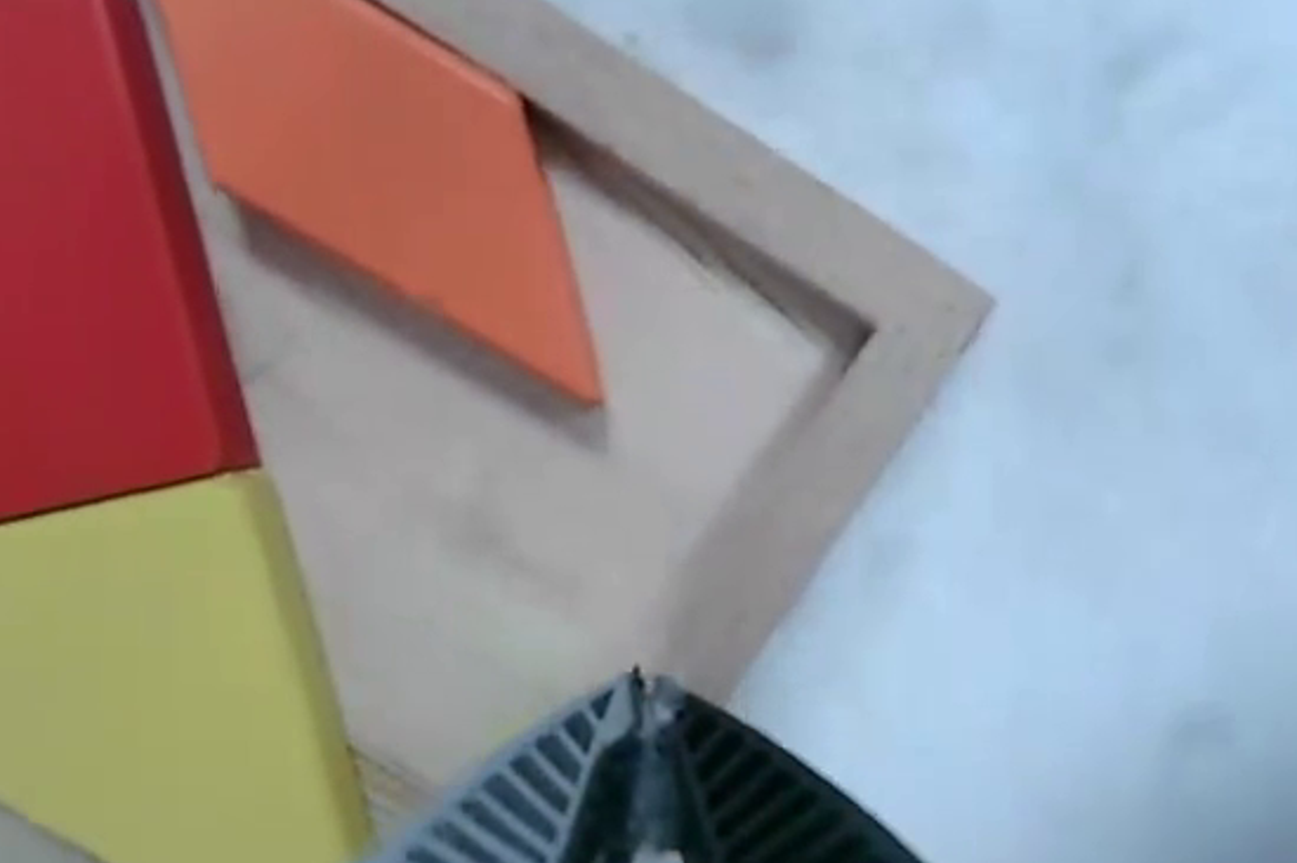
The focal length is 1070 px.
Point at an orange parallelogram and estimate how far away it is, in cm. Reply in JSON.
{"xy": [387, 159], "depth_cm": 11.1}
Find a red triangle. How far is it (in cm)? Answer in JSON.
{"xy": [71, 239], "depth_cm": 11.3}
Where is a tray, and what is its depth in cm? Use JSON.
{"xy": [885, 371], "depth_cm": 11.5}
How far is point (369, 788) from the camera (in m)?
0.128
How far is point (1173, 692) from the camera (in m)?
0.123
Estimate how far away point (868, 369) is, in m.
0.115
